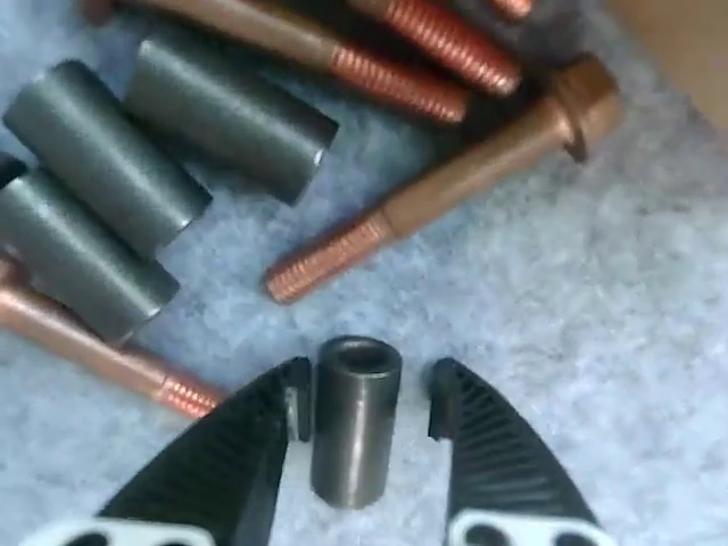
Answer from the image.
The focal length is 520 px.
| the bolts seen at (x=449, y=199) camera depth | 93 mm |
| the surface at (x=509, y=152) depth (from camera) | 89 mm |
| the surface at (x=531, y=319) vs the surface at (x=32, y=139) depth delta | 29 mm |
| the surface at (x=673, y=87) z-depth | 95 mm |
